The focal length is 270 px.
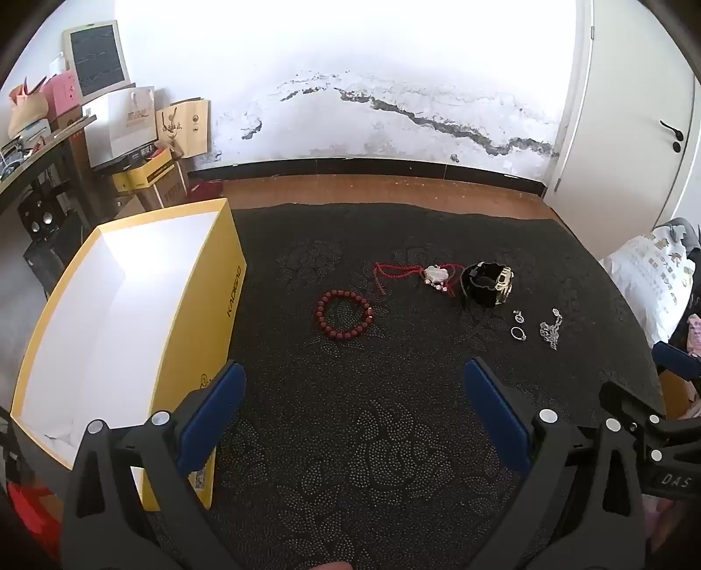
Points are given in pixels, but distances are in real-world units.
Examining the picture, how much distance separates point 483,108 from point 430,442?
1.693 meters

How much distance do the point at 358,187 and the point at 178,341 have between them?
1402 mm

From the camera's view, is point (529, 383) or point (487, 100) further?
point (487, 100)

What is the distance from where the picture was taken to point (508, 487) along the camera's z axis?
0.167 metres

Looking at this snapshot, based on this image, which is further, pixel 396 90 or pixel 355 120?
pixel 355 120

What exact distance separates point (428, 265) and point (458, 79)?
141.4cm

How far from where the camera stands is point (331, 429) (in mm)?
218

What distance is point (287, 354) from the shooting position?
27.0 cm

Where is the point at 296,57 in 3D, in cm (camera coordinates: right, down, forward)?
(-28.7, -118.6, 101.3)

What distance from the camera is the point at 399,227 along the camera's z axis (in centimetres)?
42.4

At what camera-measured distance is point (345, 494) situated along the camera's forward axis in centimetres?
17.6

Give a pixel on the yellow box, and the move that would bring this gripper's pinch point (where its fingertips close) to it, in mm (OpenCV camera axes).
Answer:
[192,333], offset (-128, 4, 57)

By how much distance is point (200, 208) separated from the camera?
10.87 inches

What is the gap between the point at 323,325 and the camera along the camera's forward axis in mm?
289

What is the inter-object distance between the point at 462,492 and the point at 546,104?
1.979 meters

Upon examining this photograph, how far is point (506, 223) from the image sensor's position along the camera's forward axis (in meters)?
0.454

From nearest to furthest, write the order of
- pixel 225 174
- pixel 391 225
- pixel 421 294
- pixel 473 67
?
pixel 421 294 < pixel 391 225 < pixel 473 67 < pixel 225 174

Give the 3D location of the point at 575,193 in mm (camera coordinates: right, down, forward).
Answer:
(1414, -575, 1190)
